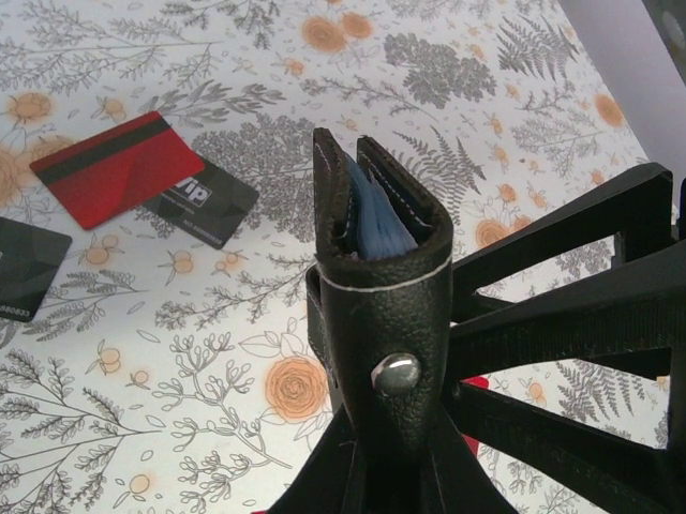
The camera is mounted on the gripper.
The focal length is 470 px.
Work out how long the red card at [114, 170] is. Report lengths in centimeters. Round it. 8 cm
depth of the red card at [114, 170]
Report lengths in centimeters. Round it. 29 cm
